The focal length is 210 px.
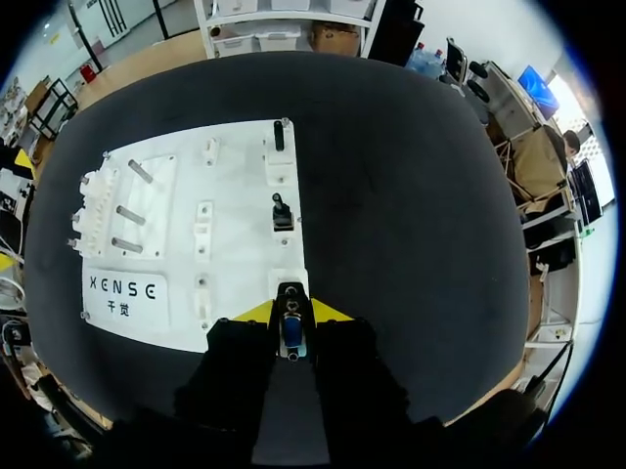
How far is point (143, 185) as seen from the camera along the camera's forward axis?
0.186 metres

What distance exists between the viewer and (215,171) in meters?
0.201

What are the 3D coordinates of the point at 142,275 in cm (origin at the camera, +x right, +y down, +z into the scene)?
(-16.5, 4.8, 16.4)

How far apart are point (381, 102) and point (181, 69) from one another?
14.99 inches

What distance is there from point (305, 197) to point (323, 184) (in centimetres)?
2.5

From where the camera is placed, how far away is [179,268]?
0.172 metres

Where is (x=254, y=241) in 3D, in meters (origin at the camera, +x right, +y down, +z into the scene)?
(-0.042, 0.012, 0.184)

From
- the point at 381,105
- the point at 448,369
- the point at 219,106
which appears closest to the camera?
the point at 448,369

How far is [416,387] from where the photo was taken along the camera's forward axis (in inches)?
6.15

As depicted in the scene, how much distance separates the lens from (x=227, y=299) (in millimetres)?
169

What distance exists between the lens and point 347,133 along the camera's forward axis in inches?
9.22

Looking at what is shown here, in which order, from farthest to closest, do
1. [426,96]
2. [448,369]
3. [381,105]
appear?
[426,96] > [381,105] > [448,369]

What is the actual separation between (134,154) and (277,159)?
8.30 inches

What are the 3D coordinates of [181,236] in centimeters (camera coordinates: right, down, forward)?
(-11.8, 0.8, 18.0)

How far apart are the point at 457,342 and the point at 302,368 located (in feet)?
0.634

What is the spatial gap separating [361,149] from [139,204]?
0.879 feet

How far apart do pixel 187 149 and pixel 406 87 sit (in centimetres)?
38.5

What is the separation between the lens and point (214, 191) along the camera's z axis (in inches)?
7.67

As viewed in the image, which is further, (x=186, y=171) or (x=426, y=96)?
(x=426, y=96)

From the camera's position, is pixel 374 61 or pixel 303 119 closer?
pixel 303 119

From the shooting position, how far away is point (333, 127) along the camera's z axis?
0.235m

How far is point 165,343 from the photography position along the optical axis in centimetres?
15.0

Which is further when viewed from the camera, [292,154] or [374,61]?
[374,61]
